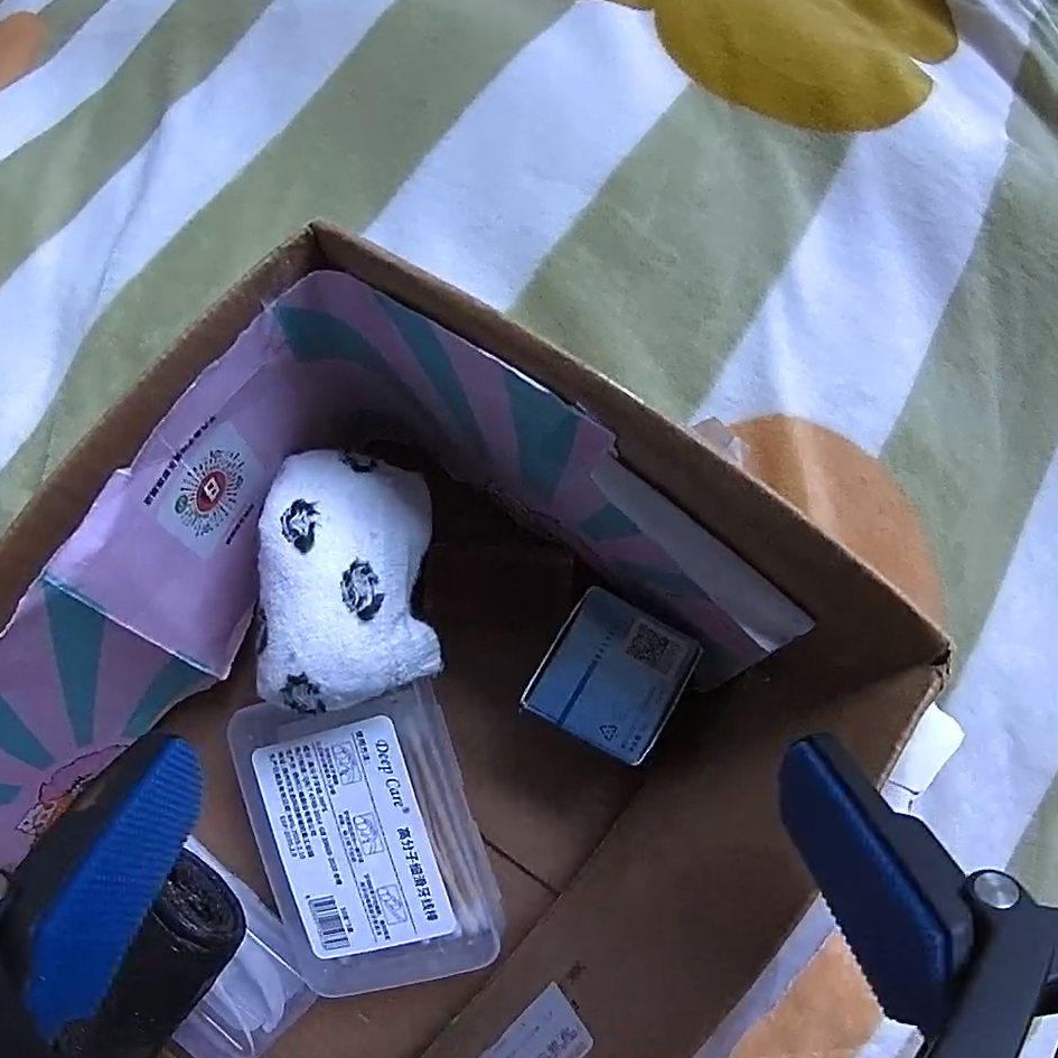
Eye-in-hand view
Does the small blue carton or the striped blanket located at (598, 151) sit farther from the camera? Tell me briefly.
=> The striped blanket is further away.
Edge to edge, how wide is the small blue carton? A rough figure will do. Tell me briefly.
=> Around 35 mm, I'd say.
Find the distance between the white spotted plush located at (346, 588) and the striped blanket. A rough figure will do. Tell me briefly.
=> Estimated: 192 mm.
